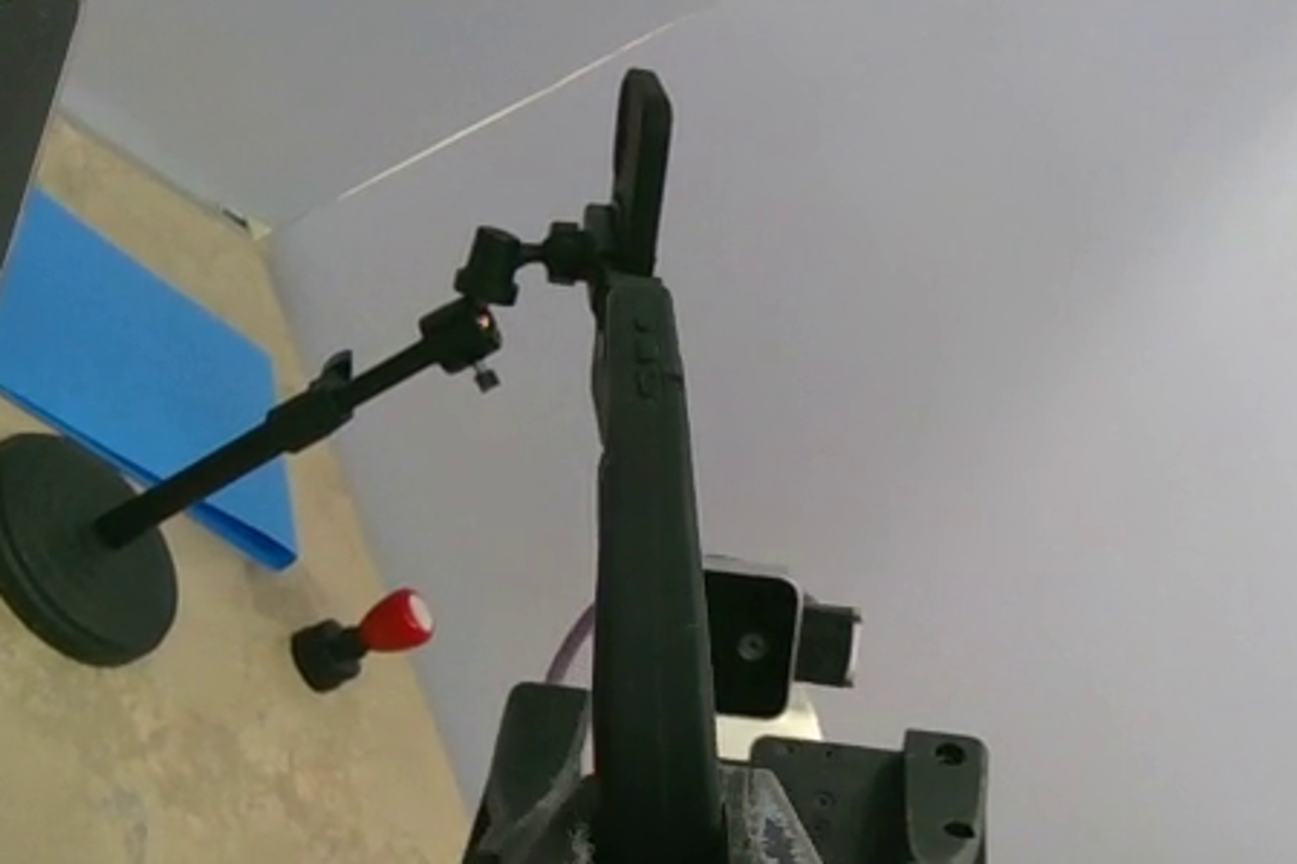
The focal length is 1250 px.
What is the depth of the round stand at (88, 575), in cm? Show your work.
Physical size: about 10.9 cm
Endpoints: (0, 440), (140, 656)
Size in the image = sqrt((140 - 0)^2 + (656 - 440)^2) = 257 px
Distance from the camera = focal length * physical size / size in the image = 1250 * 10.9 / 257 = 53.0 cm
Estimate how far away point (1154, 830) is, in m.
0.819
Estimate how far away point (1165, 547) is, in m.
0.833
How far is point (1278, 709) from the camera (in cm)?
81.0
